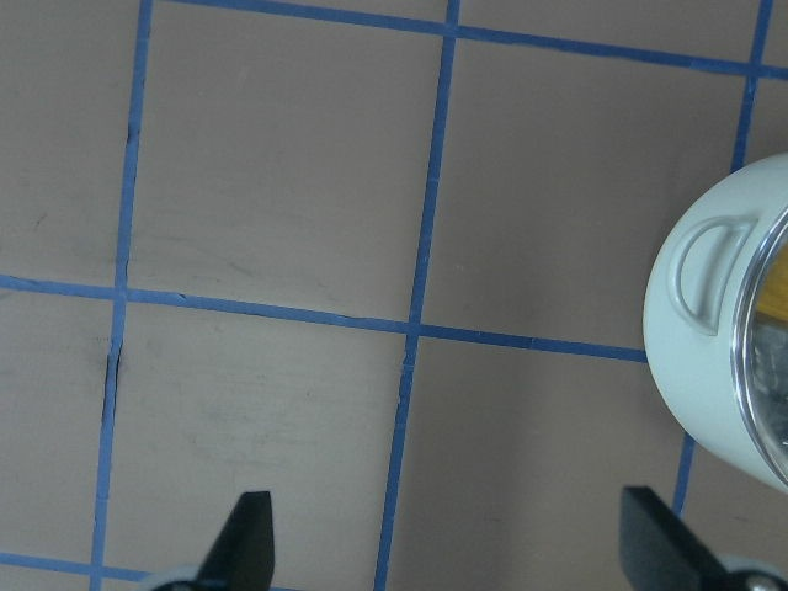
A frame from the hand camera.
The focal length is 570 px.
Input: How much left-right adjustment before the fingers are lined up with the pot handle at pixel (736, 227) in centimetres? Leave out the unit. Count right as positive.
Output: +19.9
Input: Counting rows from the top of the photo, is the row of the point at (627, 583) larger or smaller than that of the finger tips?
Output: larger
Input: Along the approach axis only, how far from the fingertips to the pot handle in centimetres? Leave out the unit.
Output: 20.2
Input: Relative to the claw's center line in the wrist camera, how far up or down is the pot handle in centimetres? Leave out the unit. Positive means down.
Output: -8.1
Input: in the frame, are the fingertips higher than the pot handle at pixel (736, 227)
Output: no
